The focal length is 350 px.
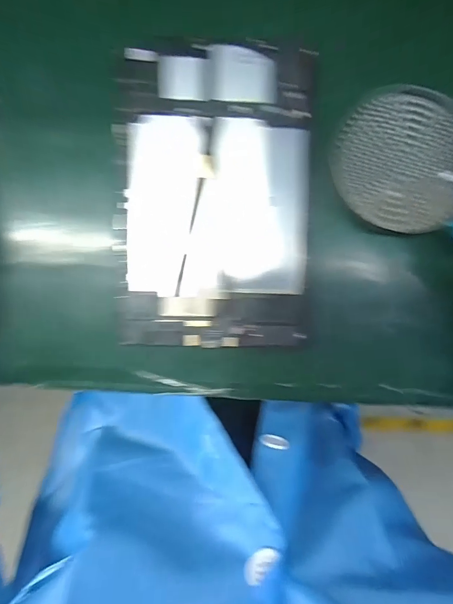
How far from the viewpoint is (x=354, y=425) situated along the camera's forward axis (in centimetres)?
50.2

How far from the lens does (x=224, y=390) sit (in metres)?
0.314

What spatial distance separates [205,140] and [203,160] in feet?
0.049

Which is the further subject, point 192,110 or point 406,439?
point 406,439

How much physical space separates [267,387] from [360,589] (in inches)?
5.95

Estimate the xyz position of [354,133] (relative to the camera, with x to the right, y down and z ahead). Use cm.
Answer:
(10.6, -13.9, 28.8)

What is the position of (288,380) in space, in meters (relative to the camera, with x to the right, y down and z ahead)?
(0.055, 0.070, 0.311)

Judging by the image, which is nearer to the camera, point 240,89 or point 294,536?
point 294,536

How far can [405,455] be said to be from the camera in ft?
3.429

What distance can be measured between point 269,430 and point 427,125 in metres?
0.293

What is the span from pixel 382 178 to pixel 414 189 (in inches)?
1.12

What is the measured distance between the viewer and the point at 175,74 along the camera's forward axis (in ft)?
0.887

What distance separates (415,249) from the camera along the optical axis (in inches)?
13.22

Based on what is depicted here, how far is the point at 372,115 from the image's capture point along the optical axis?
0.951 ft

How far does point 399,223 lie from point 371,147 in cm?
6.7

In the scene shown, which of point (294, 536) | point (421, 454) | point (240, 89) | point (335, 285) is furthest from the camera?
point (421, 454)

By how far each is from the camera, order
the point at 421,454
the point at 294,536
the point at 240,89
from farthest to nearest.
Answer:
the point at 421,454 > the point at 240,89 > the point at 294,536

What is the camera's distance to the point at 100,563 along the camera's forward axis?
0.598 ft

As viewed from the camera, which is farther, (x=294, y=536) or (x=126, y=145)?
(x=126, y=145)

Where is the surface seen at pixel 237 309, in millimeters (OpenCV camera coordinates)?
(9, 6, 283)

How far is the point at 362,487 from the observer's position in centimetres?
28.4

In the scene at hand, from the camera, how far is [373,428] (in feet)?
3.629

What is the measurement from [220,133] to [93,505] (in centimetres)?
28.0
